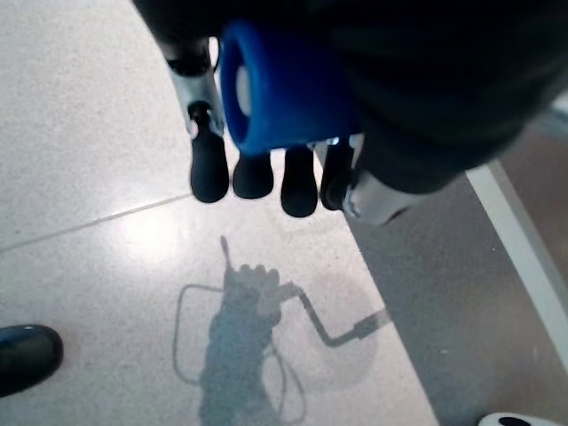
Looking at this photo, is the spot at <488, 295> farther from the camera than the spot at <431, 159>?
yes
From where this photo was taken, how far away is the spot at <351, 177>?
110 millimetres, roughly.
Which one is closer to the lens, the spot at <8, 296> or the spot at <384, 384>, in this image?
The spot at <8, 296> is nearer.
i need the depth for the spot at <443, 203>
Somewhere near 533 millimetres.
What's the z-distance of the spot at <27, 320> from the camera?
I'd estimate 306 millimetres.
